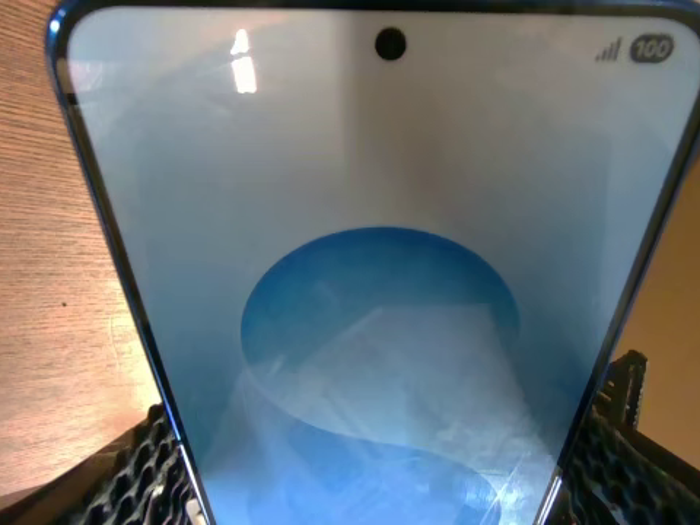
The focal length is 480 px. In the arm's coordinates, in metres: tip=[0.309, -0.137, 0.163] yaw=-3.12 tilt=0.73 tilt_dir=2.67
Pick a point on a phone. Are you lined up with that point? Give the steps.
Phone: at (384, 169)
Spot straight below the gripper: (378, 431)
Error right in the picture ≈ 0.006 m
Error up in the picture ≈ 0.056 m
Picture right, in the arm's axes = (cos(yaw), sin(yaw)) = (cos(-3.12), sin(-3.12)) = (-1.000, -0.022)
Picture up, in the arm's axes = (-sin(yaw), cos(yaw)) = (0.022, -1.000)
Move = error right × picture right + error up × picture up = 0.006 × (-1.000, -0.022) + 0.056 × (0.022, -1.000) = (-0.005, -0.056) m
New position = tip + move = (0.309, -0.137) + (-0.005, -0.056) = (0.304, -0.193) m
Length of the move = √((-0.005)² + (-0.056)²) = 0.056 m
Lined up (within 0.02 m)? 0.056 ≥ 0.02, so no
